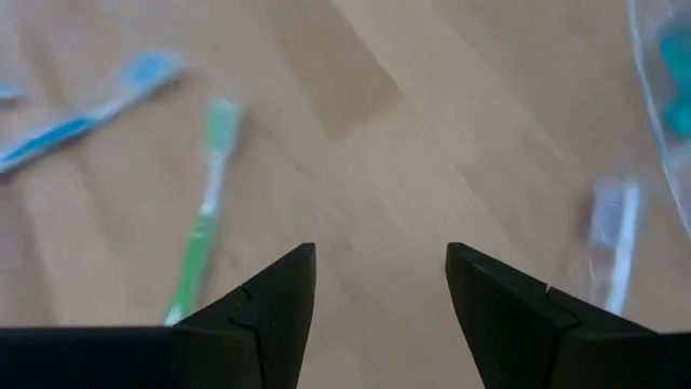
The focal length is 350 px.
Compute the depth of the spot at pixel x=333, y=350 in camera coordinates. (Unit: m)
0.169 m.
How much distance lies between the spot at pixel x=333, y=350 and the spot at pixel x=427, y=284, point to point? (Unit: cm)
5.6 cm.
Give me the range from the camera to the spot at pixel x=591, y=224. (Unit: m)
0.160 m.
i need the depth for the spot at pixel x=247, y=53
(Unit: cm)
22.0 cm.
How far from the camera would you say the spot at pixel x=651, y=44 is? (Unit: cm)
17.6 cm.
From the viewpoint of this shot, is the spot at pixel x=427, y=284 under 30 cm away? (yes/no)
Yes.
